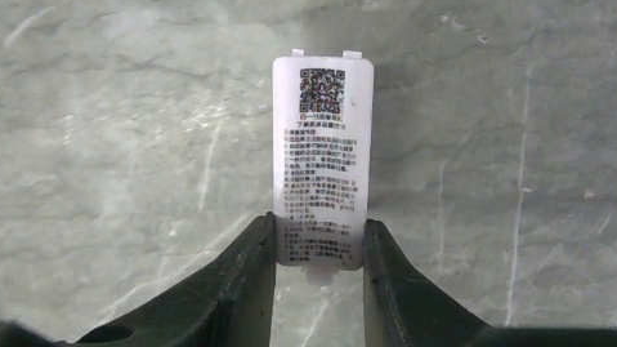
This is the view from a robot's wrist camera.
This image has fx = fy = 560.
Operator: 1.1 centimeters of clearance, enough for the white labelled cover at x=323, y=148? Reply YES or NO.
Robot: NO
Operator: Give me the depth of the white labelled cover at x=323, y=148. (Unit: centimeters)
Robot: Around 13.7 centimeters
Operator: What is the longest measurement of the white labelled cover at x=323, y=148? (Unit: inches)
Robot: Around 2.1 inches
